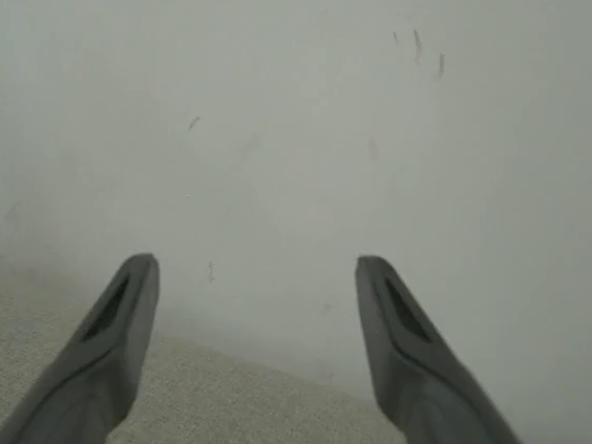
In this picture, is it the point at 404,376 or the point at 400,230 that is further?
the point at 400,230

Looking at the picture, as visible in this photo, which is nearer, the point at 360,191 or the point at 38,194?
the point at 360,191

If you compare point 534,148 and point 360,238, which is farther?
point 360,238

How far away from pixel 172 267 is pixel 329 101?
206mm

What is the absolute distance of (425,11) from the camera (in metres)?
0.330

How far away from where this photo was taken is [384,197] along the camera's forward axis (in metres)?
0.378

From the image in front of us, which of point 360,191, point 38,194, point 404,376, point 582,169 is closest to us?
point 404,376

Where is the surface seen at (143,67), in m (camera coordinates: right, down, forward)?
(-0.122, -0.123, 0.400)

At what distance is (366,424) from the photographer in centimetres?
29.9

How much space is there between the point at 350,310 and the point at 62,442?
1.172 feet

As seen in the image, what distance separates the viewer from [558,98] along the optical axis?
32.5 cm

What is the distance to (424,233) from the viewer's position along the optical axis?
0.378 meters

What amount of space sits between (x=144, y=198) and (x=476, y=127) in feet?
0.893

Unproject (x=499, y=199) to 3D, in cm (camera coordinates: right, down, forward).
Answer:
(13.5, -1.5, 35.5)

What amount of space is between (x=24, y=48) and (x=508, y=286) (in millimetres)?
435

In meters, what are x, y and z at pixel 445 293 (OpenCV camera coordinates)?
(0.108, 0.052, 0.387)

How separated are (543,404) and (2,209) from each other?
0.514 meters

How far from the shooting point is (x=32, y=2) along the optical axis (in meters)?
0.410

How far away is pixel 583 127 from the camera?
12.87 inches

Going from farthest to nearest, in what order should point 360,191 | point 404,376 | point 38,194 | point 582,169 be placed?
1. point 38,194
2. point 360,191
3. point 582,169
4. point 404,376

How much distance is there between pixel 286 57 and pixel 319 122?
5.2 centimetres

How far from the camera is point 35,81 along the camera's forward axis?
1.434 feet

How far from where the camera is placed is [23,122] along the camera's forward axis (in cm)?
45.8
